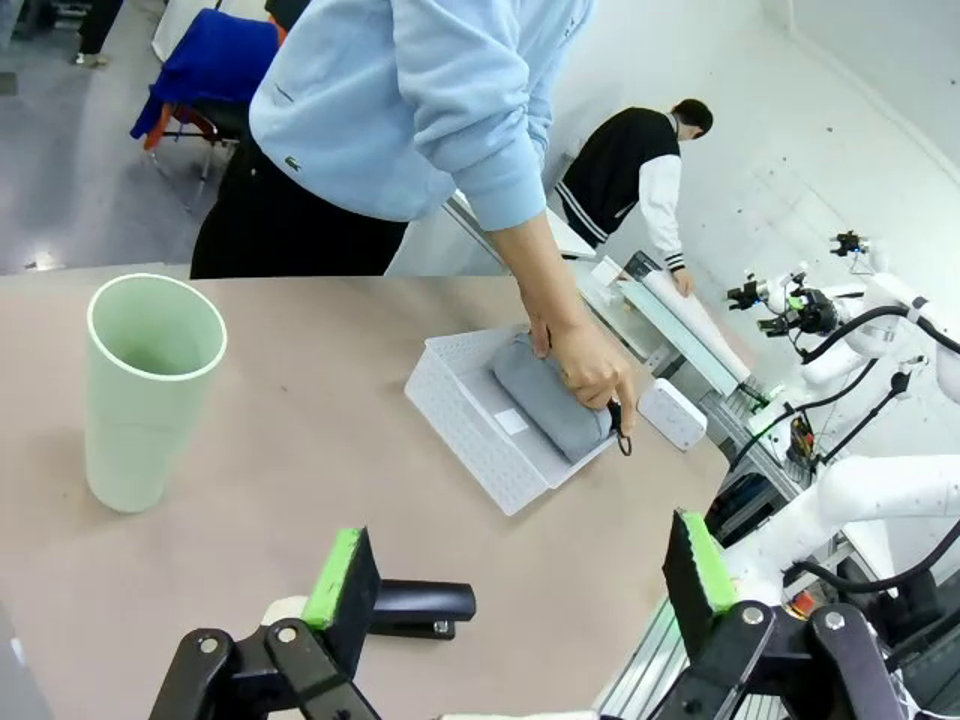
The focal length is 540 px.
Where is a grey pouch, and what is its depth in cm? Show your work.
Pixel: (542, 405)
Edge pixels: (506, 345), (603, 443)
Size in the image = √((603 - 506)² + (443 - 345)²) = 138 px
Physical size ≈ 18.9 cm
Depth = focal length × physical size / size in the image = 540 × 18.9 / 138 = 74.0 cm
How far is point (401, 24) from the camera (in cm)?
49.9
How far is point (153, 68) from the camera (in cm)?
277.1
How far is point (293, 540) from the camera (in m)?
0.407
